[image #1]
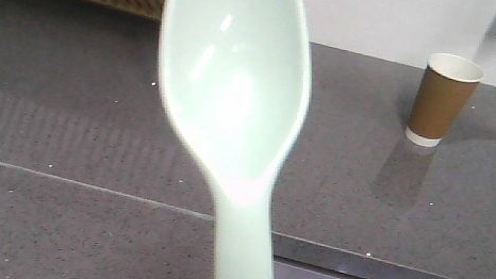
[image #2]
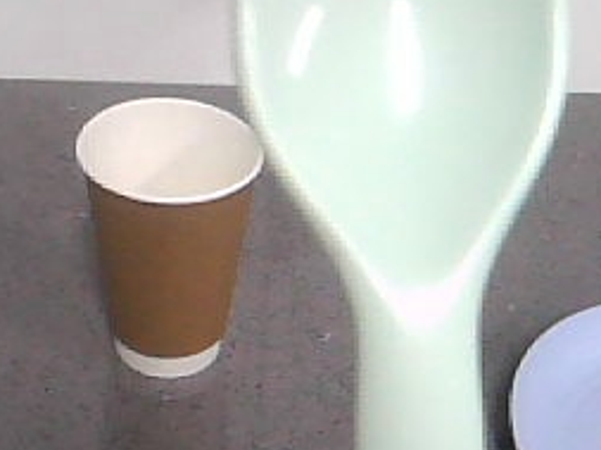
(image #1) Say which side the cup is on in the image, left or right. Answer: right
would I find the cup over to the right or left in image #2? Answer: left
